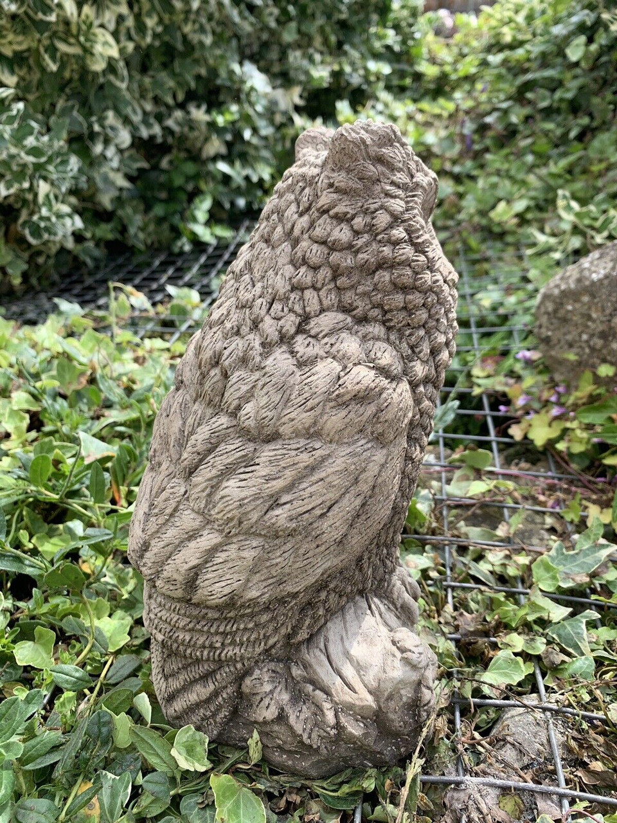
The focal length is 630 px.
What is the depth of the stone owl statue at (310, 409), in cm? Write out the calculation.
Edge pixels: (314, 128), (277, 767)
True span ~ 32.9 cm
Apparent span = sqrt((314 - 277)**2 + (767 - 128)**2) = 640 px
Depth = focal length * true span / apparent span = 630 * 32.9 / 640 = 32.4 cm
